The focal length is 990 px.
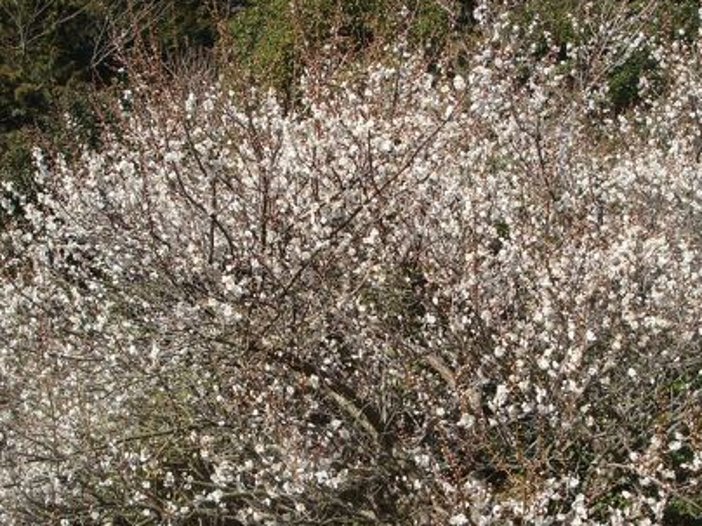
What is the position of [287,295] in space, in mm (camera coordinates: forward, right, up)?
(5369, -341, -179)

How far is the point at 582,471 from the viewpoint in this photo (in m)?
5.91

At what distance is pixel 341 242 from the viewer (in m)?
5.82

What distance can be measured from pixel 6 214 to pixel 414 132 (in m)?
8.15

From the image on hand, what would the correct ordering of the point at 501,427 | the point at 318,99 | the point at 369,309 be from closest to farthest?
the point at 501,427 → the point at 369,309 → the point at 318,99

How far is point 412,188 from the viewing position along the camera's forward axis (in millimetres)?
6031

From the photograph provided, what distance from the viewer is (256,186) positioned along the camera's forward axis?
563 cm

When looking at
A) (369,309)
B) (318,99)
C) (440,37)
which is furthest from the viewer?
(440,37)

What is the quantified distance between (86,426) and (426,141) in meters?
2.84

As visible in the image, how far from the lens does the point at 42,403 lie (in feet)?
22.5

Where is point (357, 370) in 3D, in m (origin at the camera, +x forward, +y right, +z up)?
(5.63, 0.03, -0.61)

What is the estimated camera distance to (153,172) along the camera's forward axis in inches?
303

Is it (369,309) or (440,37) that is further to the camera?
(440,37)

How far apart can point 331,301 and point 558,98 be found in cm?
388

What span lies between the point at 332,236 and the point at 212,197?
865mm

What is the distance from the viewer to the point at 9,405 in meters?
7.07

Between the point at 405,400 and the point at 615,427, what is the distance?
1.20 metres

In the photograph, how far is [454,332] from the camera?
544cm

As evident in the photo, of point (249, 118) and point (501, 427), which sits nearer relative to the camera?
point (501, 427)

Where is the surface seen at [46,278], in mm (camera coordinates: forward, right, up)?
(8176, -2476, -131)

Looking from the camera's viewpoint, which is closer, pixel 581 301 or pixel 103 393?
pixel 581 301

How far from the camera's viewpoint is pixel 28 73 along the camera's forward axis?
1624 centimetres

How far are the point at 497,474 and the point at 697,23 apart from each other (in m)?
8.55
